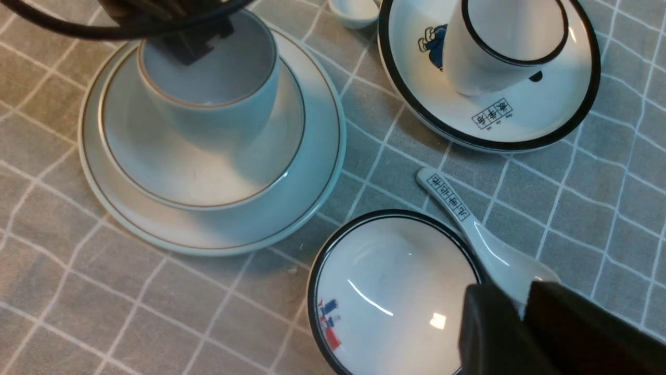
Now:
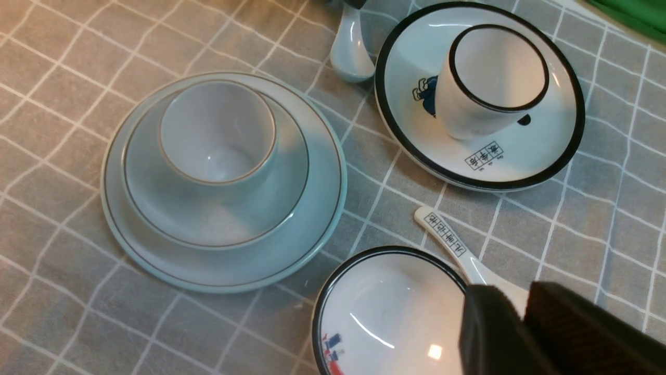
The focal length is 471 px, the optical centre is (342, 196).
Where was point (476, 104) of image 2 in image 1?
[489, 56]
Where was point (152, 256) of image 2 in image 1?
[136, 215]
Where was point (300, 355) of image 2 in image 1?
[294, 321]
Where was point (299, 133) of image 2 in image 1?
[295, 84]
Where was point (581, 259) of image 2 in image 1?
[588, 224]
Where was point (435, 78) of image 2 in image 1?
[443, 27]
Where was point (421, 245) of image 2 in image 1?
[423, 208]
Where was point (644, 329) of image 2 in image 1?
[648, 299]
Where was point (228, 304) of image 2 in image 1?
[218, 267]
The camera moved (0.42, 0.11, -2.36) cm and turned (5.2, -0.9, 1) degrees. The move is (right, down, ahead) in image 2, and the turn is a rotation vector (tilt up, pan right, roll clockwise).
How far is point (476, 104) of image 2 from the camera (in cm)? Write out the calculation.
Same point in image 1: (489, 56)
Lens distortion: small
Without the rotation = (489, 56) rotated by (-5.2, 0.9, -1) degrees = (492, 98)
Shift in x = 492 - 476 = 16 px
Pixels from centre = 492 - 342 = 150 px
Depth = (focal length * move right - pixels from centre * move ahead) / shift = (471 * 0.42 - 150 * (-2.36)) / 16 = (197.82 - (-354)) / 16 = 551.82 / 16 = 34.5 cm
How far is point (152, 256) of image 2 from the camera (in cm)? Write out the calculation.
Same point in image 1: (136, 215)
Lens distortion: small
Without the rotation = (136, 215) rotated by (-5.2, 0.9, -1) degrees = (144, 261)
Shift in x = 144 - 152 = -8 px, too small to triangulate
Estimated depth ≈ 33.9 cm
